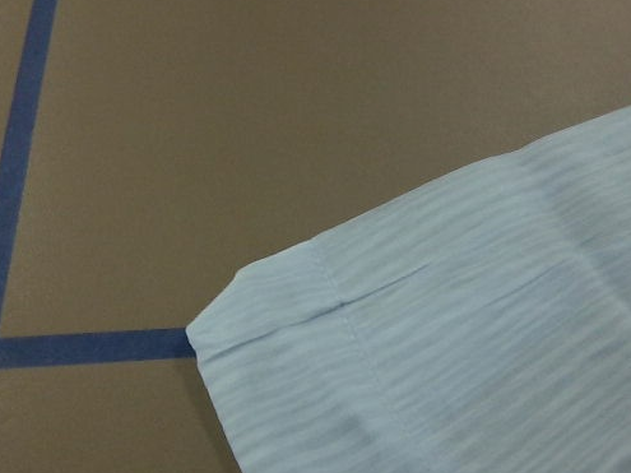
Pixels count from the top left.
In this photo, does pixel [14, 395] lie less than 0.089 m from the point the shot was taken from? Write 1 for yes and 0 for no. 0
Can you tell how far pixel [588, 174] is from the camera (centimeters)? roughly 22.1 cm
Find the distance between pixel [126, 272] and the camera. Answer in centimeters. roughly 19.3 cm
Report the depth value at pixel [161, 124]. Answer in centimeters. roughly 22.5 cm
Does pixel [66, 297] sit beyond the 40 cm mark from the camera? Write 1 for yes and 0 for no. 0
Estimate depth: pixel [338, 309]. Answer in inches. roughly 7.4 in
